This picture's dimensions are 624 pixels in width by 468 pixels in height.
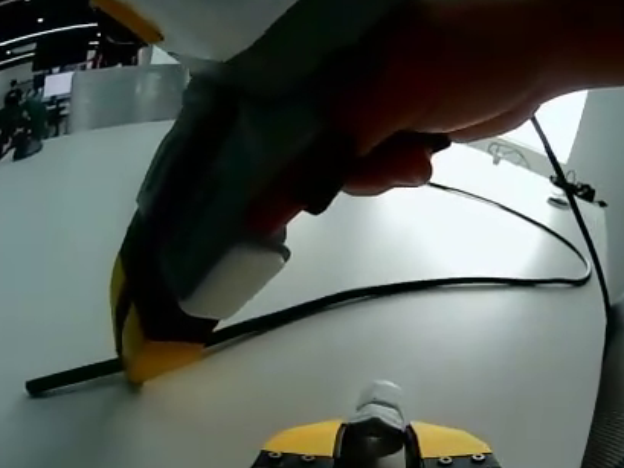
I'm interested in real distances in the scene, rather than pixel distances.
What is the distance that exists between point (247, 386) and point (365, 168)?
106 mm

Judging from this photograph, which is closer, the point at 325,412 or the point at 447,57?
the point at 447,57

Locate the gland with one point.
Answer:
(377, 404)

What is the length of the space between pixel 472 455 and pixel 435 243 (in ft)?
0.865

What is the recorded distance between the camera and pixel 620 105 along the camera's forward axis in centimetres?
136.0

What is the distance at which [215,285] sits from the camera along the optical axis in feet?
0.295

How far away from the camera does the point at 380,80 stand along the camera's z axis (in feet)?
0.236

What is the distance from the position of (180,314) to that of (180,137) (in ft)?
0.185

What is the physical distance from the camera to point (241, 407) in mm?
123

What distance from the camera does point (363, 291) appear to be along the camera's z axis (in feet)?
0.688

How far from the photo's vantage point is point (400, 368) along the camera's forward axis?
0.505ft

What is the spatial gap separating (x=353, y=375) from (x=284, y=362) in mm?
35

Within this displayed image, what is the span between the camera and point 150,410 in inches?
4.44

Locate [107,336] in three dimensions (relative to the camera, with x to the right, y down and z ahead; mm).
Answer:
(-116, 50, 147)

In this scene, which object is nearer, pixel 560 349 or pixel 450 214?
pixel 560 349

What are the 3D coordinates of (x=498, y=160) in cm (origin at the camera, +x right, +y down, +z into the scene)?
(90.3, -39.8, 139.8)

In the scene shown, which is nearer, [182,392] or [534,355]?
[182,392]

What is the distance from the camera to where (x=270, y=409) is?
0.409 ft
